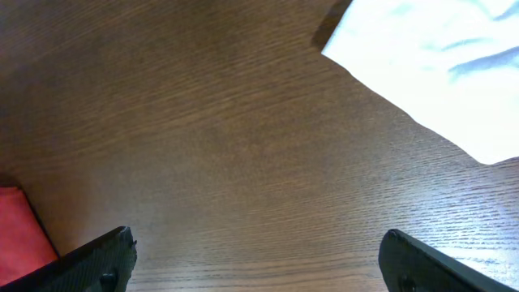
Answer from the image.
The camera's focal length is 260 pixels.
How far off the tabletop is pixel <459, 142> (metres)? 0.00
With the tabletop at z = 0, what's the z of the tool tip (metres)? 0.13
